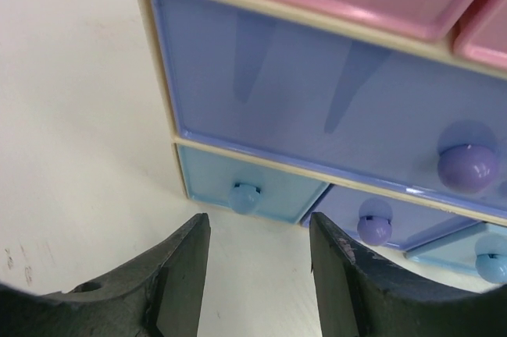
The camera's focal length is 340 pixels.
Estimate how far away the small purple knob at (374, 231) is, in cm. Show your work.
Real size ~ 1.8 cm
Opposite edges: (357, 231), (391, 231)
Size in the image = 391 - 357 = 34 px
Depth = focal length * real size / size in the image = 340 * 1.8 / 34 = 18.0 cm
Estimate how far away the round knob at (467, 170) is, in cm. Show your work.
Real size ~ 1.7 cm
Opposite edges: (467, 145), (467, 193)
Size in the image = 193 - 145 = 48 px
Depth = focal length * real size / size in the image = 340 * 1.7 / 48 = 12.0 cm
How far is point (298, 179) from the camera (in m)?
0.163
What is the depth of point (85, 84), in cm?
25.1
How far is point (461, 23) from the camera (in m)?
0.080
